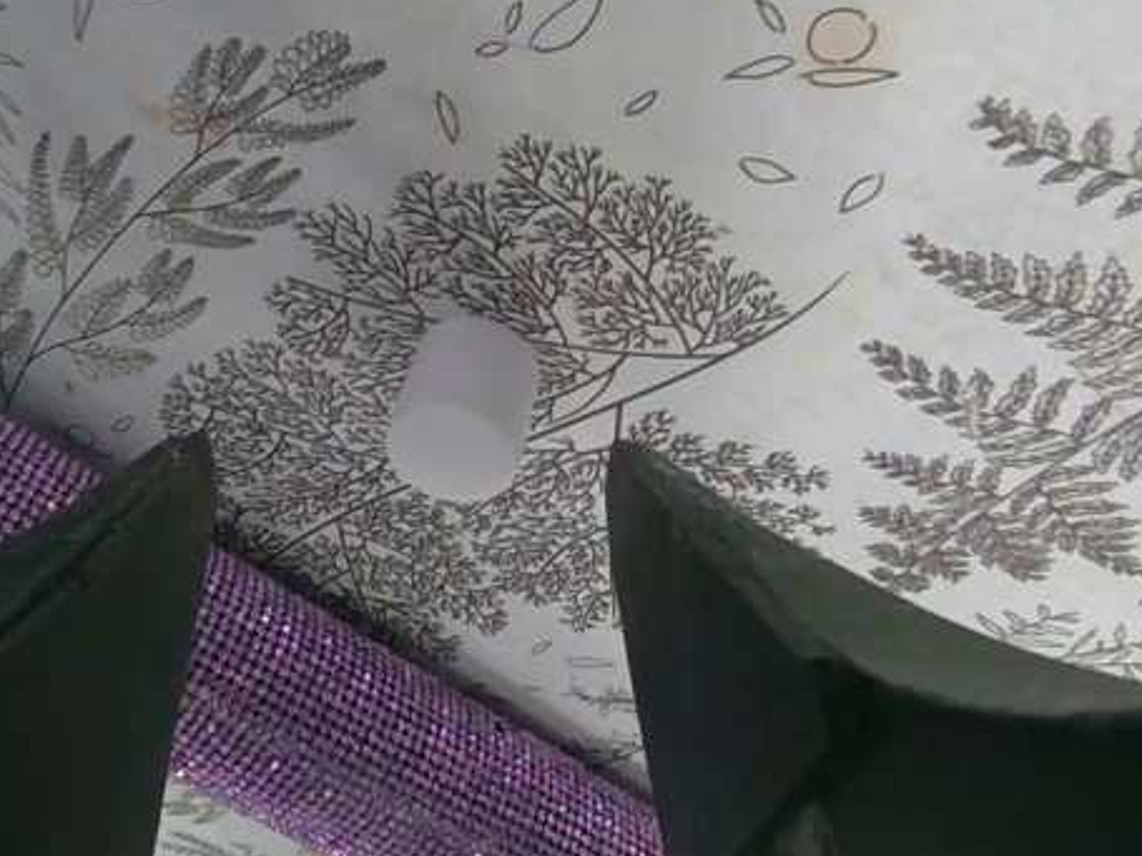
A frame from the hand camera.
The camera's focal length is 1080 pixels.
1. How much jaw opening does the white cap near <460, 417> require?
1: 2 centimeters
2: 1 centimeter
1
